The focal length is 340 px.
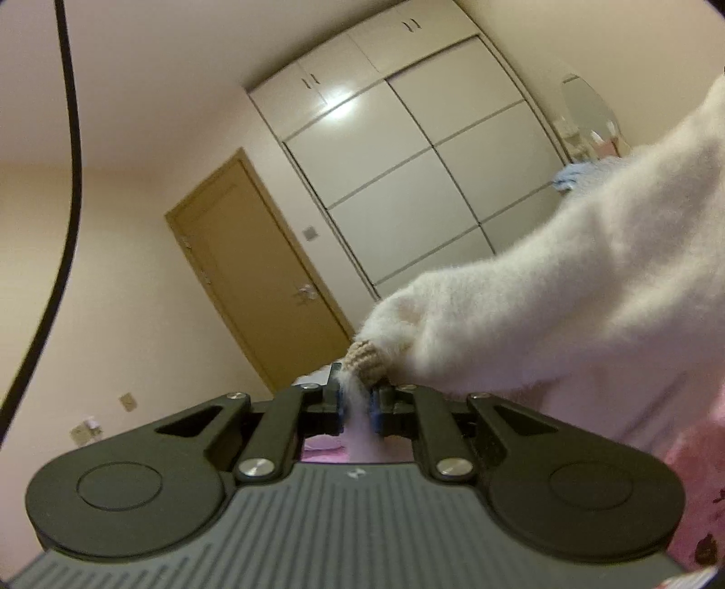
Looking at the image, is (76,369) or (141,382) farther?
(141,382)

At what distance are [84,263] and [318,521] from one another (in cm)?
219.4

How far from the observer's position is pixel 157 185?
2.15 metres

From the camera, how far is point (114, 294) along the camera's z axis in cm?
163.6

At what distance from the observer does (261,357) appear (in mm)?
2267

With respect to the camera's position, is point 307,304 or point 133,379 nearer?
point 133,379

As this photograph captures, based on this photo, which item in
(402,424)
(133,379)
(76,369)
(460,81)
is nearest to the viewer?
(402,424)

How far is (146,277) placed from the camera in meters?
1.90

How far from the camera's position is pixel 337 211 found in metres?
2.07

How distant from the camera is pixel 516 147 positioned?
1.84 meters

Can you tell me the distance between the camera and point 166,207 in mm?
2183

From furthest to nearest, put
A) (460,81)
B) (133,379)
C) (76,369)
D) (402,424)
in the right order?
(460,81) > (133,379) > (76,369) > (402,424)

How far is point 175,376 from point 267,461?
2083 millimetres

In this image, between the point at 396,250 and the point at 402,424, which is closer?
the point at 402,424

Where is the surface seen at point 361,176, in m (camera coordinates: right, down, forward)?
(0.010, -0.773, 2.016)

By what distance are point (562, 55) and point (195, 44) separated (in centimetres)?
211.2

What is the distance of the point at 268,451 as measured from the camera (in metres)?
0.07

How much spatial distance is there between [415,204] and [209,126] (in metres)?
1.56

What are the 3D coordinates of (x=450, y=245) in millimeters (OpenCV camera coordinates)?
(561, -340, 2035)

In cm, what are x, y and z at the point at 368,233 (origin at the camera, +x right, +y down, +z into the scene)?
(5.5, -41.3, 207.6)

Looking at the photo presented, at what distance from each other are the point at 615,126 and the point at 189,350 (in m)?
2.76

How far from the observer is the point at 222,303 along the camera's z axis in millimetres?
2231

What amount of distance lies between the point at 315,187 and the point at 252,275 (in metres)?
0.71
